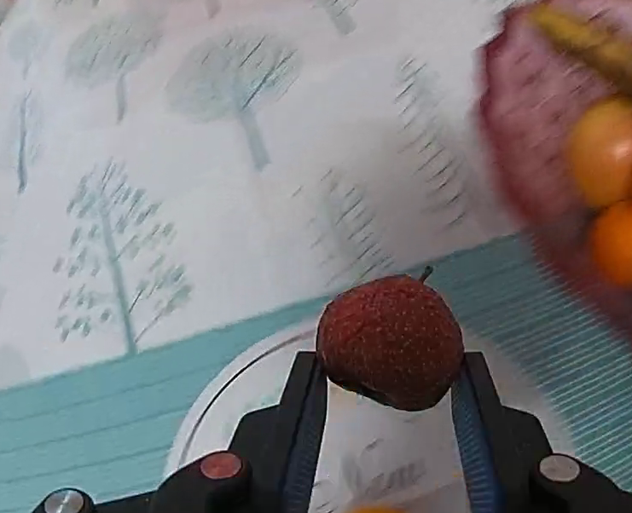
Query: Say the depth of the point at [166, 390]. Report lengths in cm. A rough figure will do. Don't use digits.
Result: twenty-five centimetres
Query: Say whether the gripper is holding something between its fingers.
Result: Yes, it is.
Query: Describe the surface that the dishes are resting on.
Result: A white and teal covering printed with trees
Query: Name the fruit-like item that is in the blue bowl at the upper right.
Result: The bowl is pink, not blue; it holds orange and yellow fruit.
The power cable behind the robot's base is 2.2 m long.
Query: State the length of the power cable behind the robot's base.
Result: The power cable is 2.2 m long.
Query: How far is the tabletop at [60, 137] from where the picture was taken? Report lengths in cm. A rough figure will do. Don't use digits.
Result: thirty-three centimetres
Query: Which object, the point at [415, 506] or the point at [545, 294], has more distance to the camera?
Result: the point at [545, 294]
